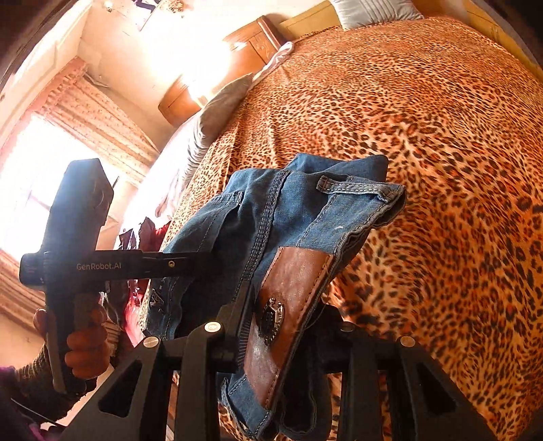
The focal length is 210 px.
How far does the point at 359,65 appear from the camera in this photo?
429 mm

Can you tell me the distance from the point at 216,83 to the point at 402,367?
224.5 cm

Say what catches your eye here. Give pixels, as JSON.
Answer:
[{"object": "bright curtained window", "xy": [41, 163]}, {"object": "wooden headboard", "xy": [252, 46]}]

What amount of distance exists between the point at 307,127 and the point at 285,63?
2.260 feet

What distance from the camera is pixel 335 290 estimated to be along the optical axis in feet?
0.786

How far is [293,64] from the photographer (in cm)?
71.3

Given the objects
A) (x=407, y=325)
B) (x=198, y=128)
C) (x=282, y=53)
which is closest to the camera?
(x=407, y=325)

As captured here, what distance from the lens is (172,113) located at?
7.005 ft

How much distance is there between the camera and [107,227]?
6.771 feet

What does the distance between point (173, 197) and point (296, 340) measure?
122.3cm

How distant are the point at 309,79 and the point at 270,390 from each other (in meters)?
0.738

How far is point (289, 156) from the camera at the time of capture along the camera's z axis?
413mm

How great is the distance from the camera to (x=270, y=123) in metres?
0.517

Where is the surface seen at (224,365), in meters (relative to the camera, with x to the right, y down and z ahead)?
(-0.019, 0.048, 0.063)

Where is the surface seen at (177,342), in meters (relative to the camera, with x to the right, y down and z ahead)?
(-0.040, 0.045, 0.070)

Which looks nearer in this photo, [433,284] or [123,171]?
[433,284]

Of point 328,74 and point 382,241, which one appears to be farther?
point 328,74

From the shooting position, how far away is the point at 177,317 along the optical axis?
6.26 inches
